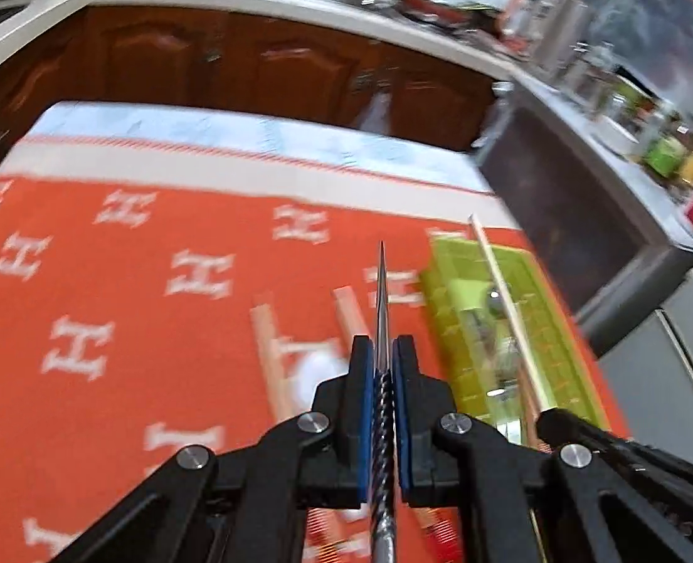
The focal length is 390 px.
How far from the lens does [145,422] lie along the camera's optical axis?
0.706 ft

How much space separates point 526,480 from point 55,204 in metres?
0.405

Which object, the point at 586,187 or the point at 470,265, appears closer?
the point at 470,265

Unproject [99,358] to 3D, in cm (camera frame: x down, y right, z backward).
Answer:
(5.7, -17.5, -22.9)

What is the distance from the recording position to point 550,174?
0.776 metres

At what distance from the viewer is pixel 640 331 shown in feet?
1.857

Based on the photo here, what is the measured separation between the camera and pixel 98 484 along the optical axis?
0.580ft

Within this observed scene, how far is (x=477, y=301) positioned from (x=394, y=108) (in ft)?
2.348

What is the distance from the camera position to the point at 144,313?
263 mm

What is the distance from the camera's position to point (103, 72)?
66.5 cm

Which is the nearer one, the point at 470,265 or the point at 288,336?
the point at 288,336

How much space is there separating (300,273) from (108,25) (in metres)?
0.771

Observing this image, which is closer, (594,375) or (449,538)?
(449,538)

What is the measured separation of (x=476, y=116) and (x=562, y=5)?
0.449m

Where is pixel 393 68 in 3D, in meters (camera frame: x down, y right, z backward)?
(-0.515, 0.108, -0.830)

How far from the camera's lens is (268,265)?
33.1cm

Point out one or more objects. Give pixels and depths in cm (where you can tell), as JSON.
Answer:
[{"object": "orange cloth", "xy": [83, 303], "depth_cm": 24.8}, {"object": "green tray", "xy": [535, 321], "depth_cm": 35.9}, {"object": "metal chopstick", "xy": [382, 290]}]

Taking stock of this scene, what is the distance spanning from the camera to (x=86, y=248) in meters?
0.277
